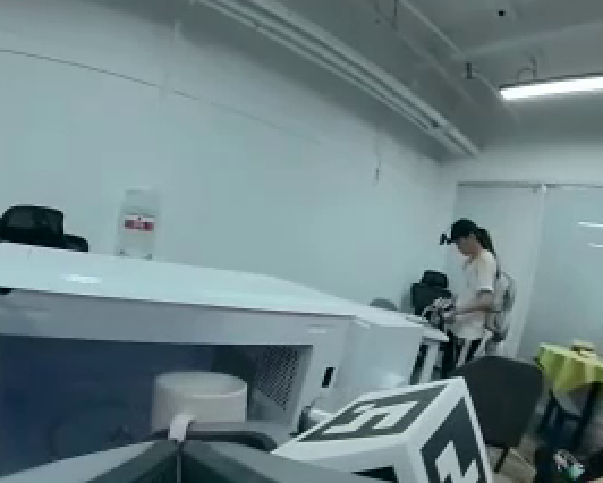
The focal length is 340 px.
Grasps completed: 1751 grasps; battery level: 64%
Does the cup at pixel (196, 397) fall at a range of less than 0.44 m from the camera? yes
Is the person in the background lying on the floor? No, the person is standing.
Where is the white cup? The white cup is in the open microwave.
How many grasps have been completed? 1751 grasps have been completed.
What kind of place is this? An indoor room with white walls
